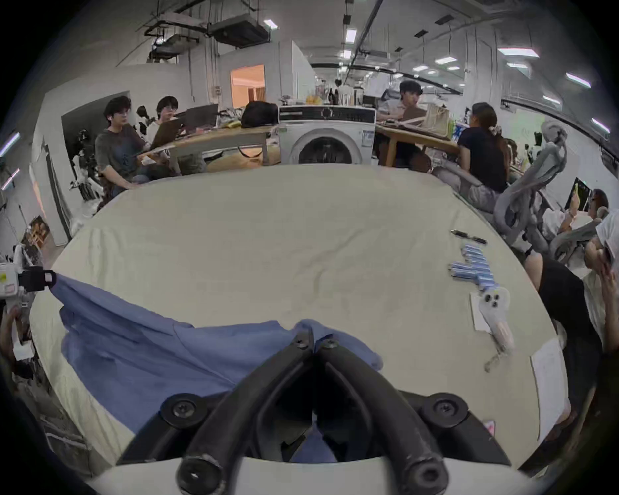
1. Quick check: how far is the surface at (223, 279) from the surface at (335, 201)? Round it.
The straight-line distance between the surface at (223, 279) and the surface at (335, 201) is 0.36 metres.
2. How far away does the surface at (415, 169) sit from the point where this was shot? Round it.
The range from the camera to the surface at (415, 169) is 1.33 metres.
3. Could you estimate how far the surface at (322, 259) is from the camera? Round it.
From the lens, the surface at (322, 259) is about 0.36 metres away.
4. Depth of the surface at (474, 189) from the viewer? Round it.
Seen from the camera, the surface at (474, 189) lies at a depth of 0.69 metres.
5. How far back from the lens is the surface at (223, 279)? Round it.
The camera sees the surface at (223, 279) at a depth of 0.32 metres.
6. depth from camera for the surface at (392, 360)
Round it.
The camera sees the surface at (392, 360) at a depth of 0.21 metres.
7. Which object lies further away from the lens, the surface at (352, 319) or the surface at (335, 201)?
Of the surface at (352, 319) and the surface at (335, 201), the more remote from the camera is the surface at (335, 201).
